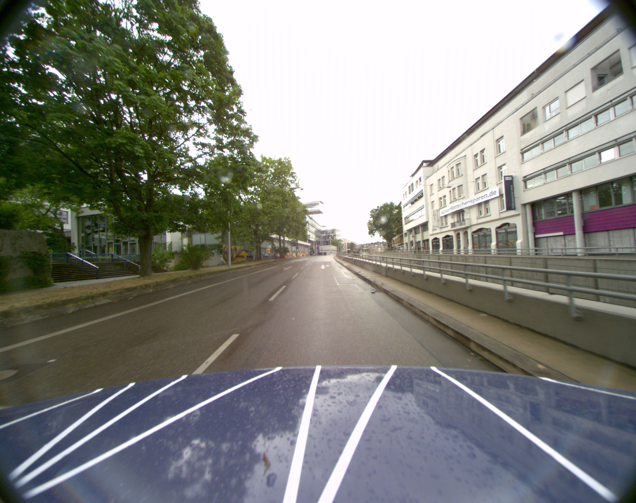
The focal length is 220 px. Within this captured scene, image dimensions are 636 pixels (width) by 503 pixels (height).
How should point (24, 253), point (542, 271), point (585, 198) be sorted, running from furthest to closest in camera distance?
point (585, 198)
point (24, 253)
point (542, 271)

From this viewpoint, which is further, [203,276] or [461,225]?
[461,225]

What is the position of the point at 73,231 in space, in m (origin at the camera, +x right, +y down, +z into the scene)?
(-45.69, -4.23, 41.47)

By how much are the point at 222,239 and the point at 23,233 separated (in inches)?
791

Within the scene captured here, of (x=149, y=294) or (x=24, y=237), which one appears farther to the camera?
(x=24, y=237)

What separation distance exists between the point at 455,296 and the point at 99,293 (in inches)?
490

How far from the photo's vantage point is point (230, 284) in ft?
41.8

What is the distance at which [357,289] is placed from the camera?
31.7 feet

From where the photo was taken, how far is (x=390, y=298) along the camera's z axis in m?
7.07

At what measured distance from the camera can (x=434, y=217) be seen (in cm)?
4173

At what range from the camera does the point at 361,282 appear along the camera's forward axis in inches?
445

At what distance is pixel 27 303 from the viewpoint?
7.26m

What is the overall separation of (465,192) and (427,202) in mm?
12180

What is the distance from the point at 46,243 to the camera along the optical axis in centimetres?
1410

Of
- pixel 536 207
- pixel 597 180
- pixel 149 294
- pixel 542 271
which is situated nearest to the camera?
pixel 149 294

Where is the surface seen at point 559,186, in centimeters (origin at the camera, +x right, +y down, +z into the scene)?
(2244, -625, 2083)

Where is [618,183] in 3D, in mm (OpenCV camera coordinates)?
(24592, -5759, 18373)

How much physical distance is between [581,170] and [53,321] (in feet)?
115

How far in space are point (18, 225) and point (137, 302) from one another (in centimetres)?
1446

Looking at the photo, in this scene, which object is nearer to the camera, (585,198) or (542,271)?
(542,271)

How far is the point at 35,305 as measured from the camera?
6997 millimetres

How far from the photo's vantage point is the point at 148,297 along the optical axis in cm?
930

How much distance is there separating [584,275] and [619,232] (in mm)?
15002
